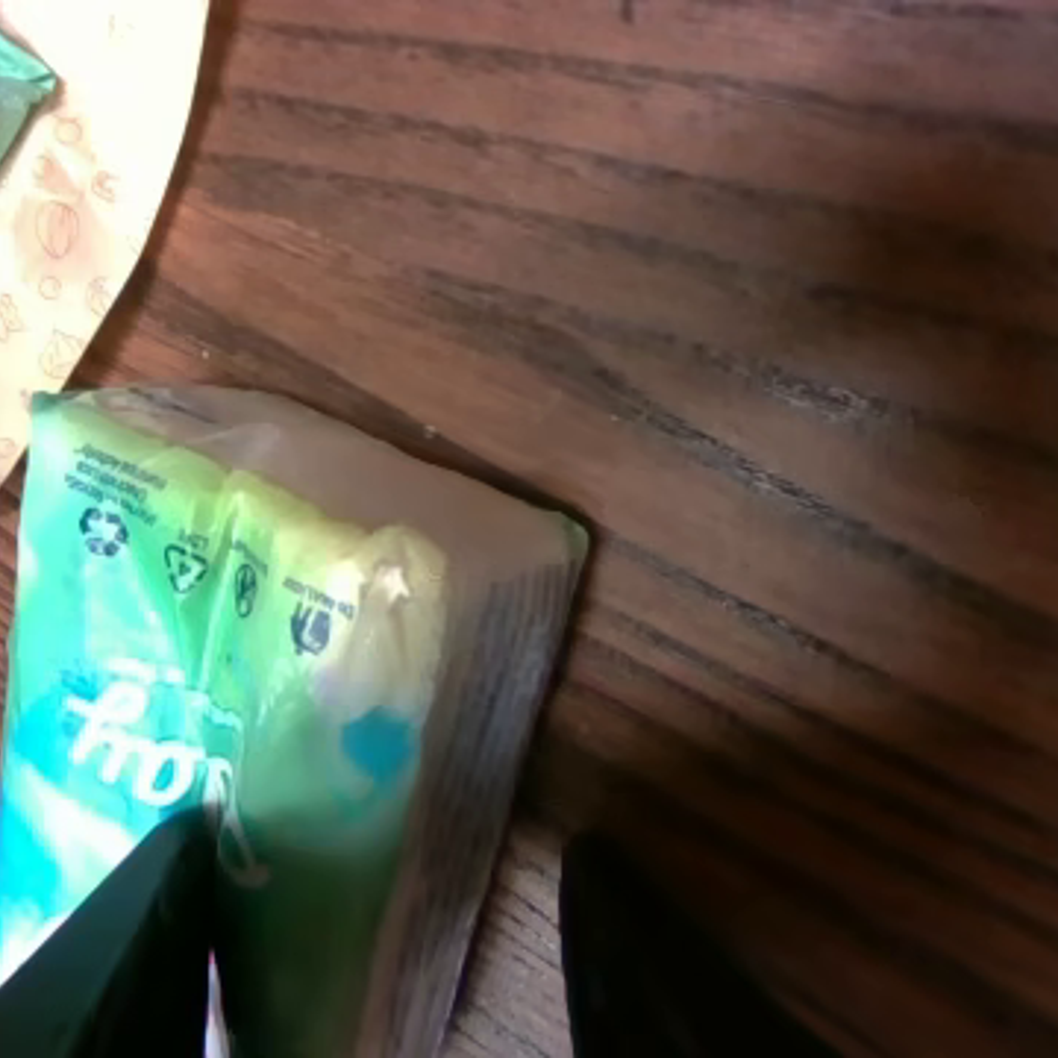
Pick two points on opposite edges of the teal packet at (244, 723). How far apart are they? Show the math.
True span: about 5.2 cm
Endpoints: (11, 657), (509, 798)
Span in pixels = sqrt((509 - 11)^2 + (798 - 657)^2) = 518 px
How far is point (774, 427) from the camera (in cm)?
8.2
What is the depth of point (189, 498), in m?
0.08
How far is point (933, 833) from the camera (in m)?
0.08
